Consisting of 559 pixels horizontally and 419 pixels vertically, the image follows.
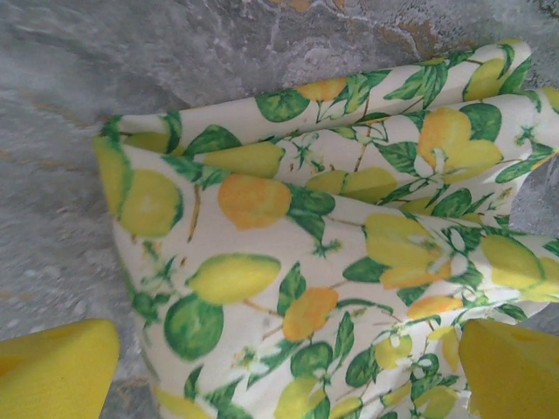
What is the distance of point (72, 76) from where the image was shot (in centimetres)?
10.1

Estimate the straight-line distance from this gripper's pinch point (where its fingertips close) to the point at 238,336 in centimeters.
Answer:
2.1

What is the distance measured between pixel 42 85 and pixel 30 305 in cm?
7.3

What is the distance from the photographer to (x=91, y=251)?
0.119 m

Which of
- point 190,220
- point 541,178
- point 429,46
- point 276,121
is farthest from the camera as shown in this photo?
point 541,178

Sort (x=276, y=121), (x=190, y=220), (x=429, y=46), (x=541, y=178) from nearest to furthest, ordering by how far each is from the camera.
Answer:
(x=190, y=220) < (x=276, y=121) < (x=429, y=46) < (x=541, y=178)

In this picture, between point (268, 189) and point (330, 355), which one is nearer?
point (268, 189)

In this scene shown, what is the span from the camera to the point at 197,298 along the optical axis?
0.318 ft

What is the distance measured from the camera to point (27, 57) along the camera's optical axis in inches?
3.78

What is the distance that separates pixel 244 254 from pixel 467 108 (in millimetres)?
101

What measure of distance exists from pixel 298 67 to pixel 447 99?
0.061 metres

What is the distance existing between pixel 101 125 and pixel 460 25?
0.144 meters

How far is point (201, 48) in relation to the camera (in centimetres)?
11.1

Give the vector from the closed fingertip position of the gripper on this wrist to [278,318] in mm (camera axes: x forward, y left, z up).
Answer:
(18, 3, 0)

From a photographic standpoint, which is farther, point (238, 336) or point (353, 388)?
point (353, 388)

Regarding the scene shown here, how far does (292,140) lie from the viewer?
11.8cm

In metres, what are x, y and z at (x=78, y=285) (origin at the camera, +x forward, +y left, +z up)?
(0.121, 0.073, -0.027)

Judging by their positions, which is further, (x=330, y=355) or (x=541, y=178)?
(x=541, y=178)

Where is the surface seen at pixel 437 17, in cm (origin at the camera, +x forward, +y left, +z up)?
(13.6, -6.2, 7.8)

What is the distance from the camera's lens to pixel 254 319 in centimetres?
10.7

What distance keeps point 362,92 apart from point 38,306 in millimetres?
136

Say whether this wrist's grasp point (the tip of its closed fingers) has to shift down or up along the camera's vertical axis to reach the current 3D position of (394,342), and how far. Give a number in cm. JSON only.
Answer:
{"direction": "down", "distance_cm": 2.6}

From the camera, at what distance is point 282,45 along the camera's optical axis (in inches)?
4.69

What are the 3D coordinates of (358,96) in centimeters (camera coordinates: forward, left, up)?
(12.1, -2.7, 4.0)

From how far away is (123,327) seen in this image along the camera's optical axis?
0.431ft

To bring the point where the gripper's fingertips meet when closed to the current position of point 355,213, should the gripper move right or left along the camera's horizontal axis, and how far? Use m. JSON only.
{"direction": "right", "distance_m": 0.022}

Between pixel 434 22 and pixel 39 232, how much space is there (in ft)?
0.542
